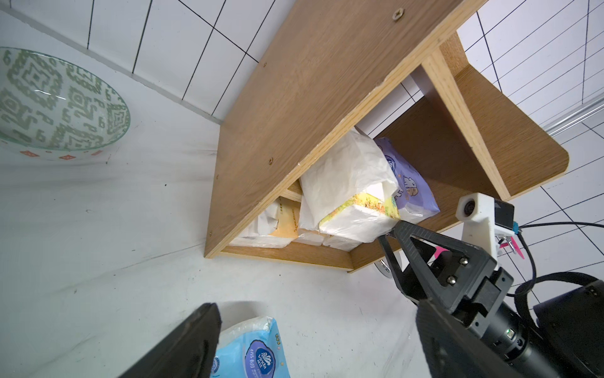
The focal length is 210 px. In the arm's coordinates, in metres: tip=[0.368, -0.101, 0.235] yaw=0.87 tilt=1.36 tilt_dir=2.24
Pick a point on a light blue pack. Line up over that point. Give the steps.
Light blue pack: at (250, 356)
Spot straight below the gripper: (159, 374)
Offset right in the image ≈ 0.075 m
Offset up in the image ≈ 0.019 m
Image right, in the arm's axes = (cos(yaw), sin(yaw)) = (cos(0.87), sin(0.87)) = (0.645, 0.764)
Image up, in the arm's axes = (-sin(yaw), cos(yaw)) = (-0.764, 0.645)
Move = offset right × image right + offset up × image up = 0.075 × (0.645, 0.764) + 0.019 × (-0.764, 0.645) = (0.034, 0.070) m
Target = tip + move = (0.368, -0.101) + (0.034, 0.070) = (0.402, -0.031) m
Length of the move = √(0.034² + 0.070²) = 0.078 m
Lined up already (within 0.02 m)? 0.078 ≥ 0.02, so no
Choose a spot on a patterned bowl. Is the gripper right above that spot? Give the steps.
Patterned bowl: at (64, 113)
Spot straight below the gripper: (159, 374)
Offset right in the image ≈ -0.206 m
Offset up in the image ≈ 0.201 m
Image right, in the arm's axes = (cos(yaw), sin(yaw)) = (cos(0.87), sin(0.87)) = (0.645, 0.764)
Image up, in the arm's axes = (-sin(yaw), cos(yaw)) = (-0.764, 0.645)
Move = offset right × image right + offset up × image up = -0.206 × (0.645, 0.764) + 0.201 × (-0.764, 0.645) = (-0.286, -0.028) m
Target = tip + move = (0.368, -0.101) + (-0.286, -0.028) = (0.082, -0.129) m
Length of the move = √((-0.286)² + (-0.028)²) = 0.287 m
Lined up (within 0.02 m)? 0.287 ≥ 0.02, so no
